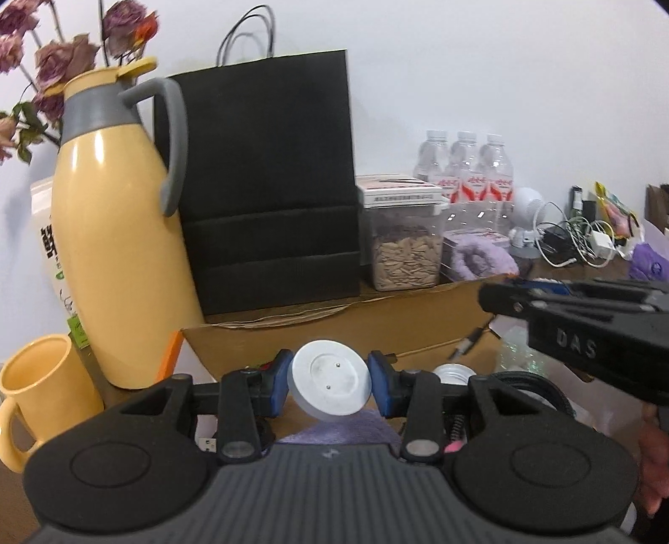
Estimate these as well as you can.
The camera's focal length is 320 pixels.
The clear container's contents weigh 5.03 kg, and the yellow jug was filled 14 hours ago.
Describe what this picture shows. A black gripper holds a round white object in front of an open cardboard box, with a yellow jug, a yellow mug, a black paper bag, a clear container and water bottles around it against a pale wall.
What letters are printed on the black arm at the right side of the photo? DAS
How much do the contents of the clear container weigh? 5.03 kg
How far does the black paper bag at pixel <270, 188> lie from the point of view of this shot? 37.9 centimeters from the camera.
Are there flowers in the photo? Yes, there are flowers at the upper left.
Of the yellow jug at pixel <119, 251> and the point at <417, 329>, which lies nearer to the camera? Looks like the yellow jug at pixel <119, 251>.
